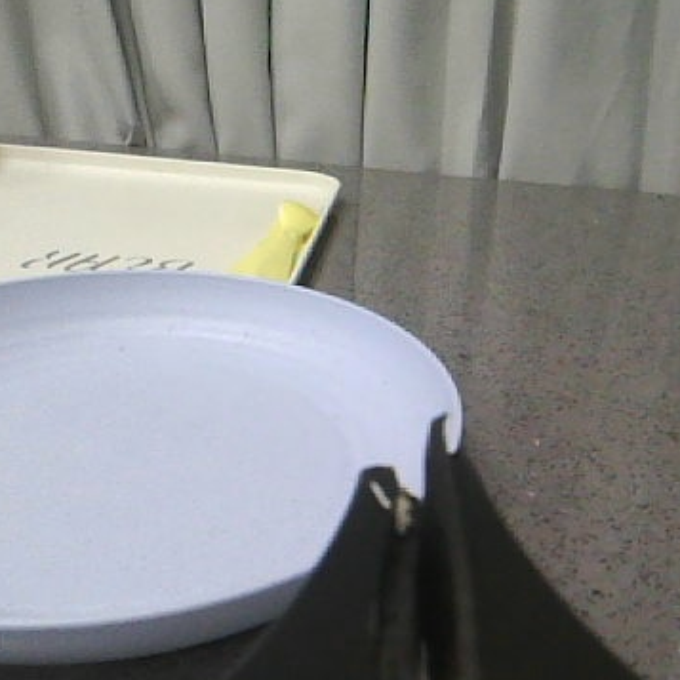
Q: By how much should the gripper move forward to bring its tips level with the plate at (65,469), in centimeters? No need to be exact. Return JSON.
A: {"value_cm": 18}
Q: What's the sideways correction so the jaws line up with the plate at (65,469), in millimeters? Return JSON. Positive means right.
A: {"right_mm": -117}
